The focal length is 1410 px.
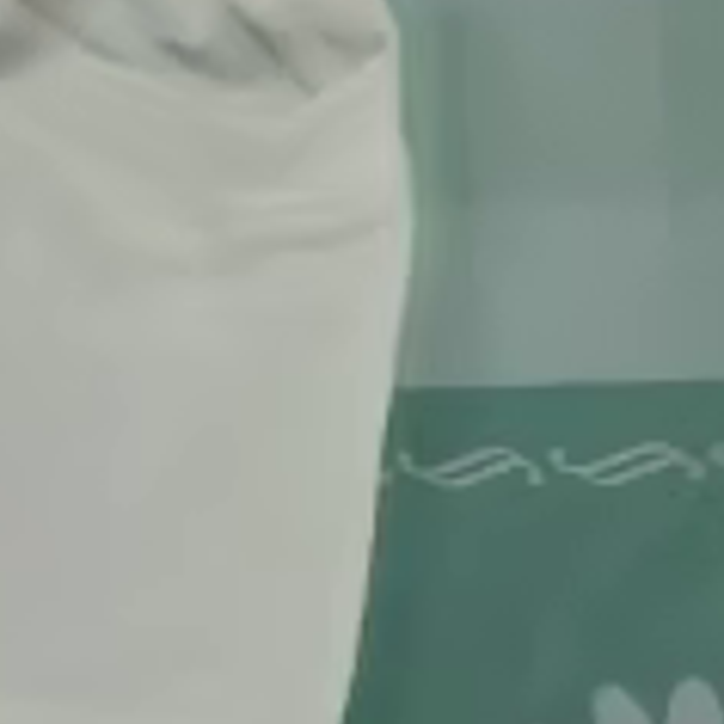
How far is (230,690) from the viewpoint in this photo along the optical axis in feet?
1.211

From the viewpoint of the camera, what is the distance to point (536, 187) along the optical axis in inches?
12.61

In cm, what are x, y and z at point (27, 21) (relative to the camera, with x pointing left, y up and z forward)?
(7.6, 7.7, 33.0)

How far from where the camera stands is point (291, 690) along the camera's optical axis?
365mm

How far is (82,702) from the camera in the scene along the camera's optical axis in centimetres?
38.1

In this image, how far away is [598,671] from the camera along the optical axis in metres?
0.347

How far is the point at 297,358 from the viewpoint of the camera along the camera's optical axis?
0.340 metres

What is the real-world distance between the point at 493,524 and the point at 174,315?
0.093 metres

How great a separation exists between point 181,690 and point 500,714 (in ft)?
0.285

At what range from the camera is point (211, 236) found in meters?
0.336

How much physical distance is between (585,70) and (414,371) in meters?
0.076

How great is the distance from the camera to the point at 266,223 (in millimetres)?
333

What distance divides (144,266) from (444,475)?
8.8cm

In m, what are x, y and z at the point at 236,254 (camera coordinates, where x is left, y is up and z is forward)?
(0.030, 0.025, 0.336)

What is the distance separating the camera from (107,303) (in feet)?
1.138

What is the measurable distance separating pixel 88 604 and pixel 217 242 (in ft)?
0.351

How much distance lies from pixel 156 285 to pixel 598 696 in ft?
0.490

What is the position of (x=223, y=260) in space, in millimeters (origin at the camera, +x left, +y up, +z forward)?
(33, 24, 337)
